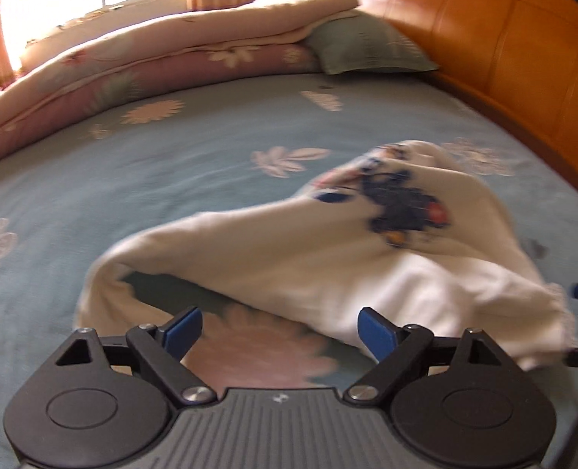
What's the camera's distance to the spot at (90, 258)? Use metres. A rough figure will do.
0.26 m from the camera.

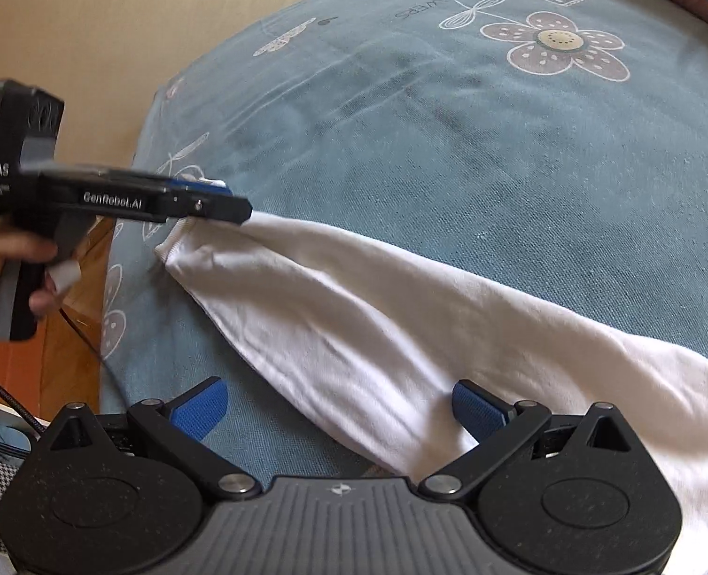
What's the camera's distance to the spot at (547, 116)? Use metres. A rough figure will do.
0.20 m from the camera.

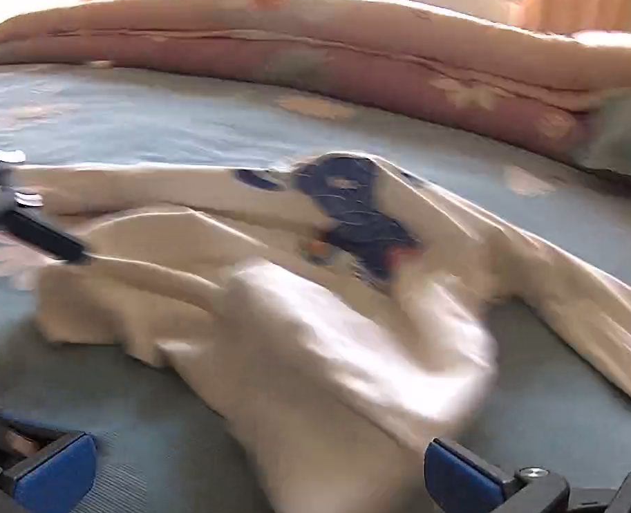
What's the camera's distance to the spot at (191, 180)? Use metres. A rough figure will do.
0.40 m from the camera.

